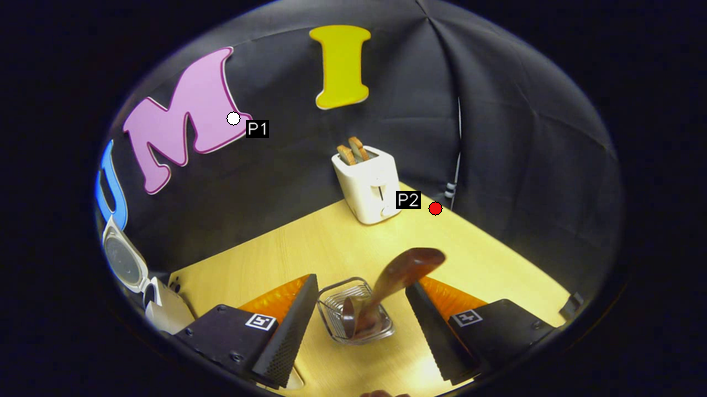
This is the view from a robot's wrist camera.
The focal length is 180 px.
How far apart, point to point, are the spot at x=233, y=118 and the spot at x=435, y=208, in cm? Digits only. 54.1
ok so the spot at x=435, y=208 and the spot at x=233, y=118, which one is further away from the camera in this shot spot at x=435, y=208
